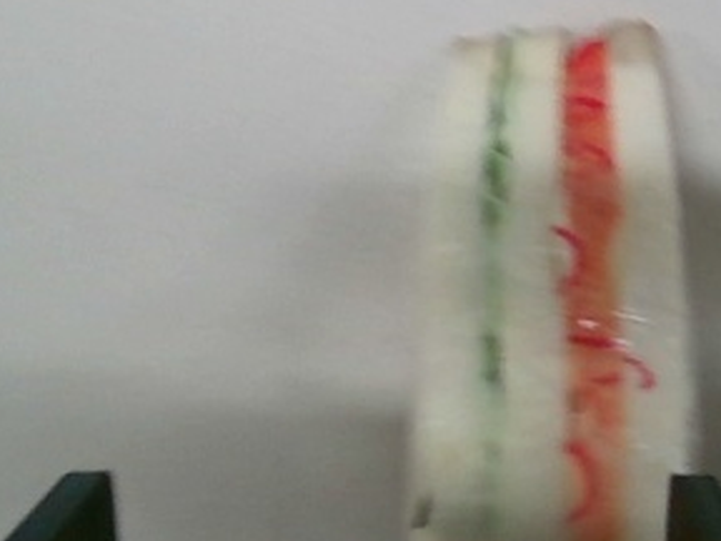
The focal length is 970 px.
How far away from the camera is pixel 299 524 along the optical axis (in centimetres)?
27.0

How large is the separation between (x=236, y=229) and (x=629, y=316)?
0.108 m

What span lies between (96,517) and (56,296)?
0.123 meters

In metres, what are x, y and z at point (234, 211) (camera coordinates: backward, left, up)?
(-0.248, 0.031, 0.015)

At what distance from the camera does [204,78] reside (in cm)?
23.9

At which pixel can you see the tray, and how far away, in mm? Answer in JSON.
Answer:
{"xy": [118, 68], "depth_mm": 243}

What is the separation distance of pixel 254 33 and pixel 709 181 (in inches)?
4.51

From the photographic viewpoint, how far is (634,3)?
21.4 centimetres

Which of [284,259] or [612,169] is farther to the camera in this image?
[284,259]

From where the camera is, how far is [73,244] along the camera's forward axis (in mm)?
259

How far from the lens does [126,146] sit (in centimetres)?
24.9

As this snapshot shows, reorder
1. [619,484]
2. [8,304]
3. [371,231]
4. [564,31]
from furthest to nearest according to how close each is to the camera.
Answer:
[8,304], [371,231], [564,31], [619,484]

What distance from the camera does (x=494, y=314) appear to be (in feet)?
0.611

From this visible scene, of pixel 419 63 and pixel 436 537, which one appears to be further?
pixel 419 63

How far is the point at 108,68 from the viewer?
0.799 ft

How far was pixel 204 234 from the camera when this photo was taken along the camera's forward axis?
251mm

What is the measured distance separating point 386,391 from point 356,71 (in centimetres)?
8.2

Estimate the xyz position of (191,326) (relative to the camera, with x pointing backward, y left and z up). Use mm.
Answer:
(-259, 43, -14)
